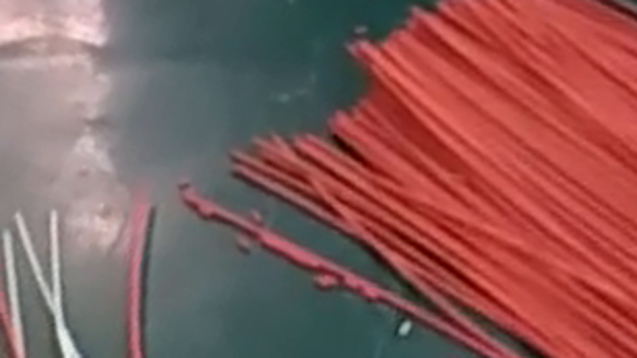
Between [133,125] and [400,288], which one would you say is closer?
[400,288]

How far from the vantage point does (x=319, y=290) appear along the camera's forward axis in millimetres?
345

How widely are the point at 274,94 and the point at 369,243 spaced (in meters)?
0.057

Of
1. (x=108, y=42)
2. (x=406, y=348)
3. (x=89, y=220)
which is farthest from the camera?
(x=108, y=42)

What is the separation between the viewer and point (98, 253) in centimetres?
35.7

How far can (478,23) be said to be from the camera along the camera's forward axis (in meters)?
0.383

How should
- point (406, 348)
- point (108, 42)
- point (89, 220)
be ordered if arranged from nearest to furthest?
point (406, 348) < point (89, 220) < point (108, 42)

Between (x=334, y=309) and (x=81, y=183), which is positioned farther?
(x=81, y=183)

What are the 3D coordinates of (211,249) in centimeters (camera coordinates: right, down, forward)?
(-2.5, 1.6, 35.6)

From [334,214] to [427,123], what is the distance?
0.031m

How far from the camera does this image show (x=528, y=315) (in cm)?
33.1

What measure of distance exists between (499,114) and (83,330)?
0.359ft

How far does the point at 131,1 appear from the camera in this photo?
1.395 ft

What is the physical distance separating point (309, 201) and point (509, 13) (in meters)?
0.072

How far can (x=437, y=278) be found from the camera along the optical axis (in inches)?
13.47

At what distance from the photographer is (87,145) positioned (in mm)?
384

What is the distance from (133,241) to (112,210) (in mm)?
11

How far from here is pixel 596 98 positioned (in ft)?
1.191

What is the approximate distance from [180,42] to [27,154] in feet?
0.186

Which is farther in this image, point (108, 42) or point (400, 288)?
point (108, 42)

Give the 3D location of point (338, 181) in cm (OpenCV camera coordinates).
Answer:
(0.5, 0.1, 36.5)

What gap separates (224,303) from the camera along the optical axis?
13.45 inches

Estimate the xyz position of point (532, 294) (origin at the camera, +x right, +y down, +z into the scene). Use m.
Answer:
(0.047, 0.025, 0.333)
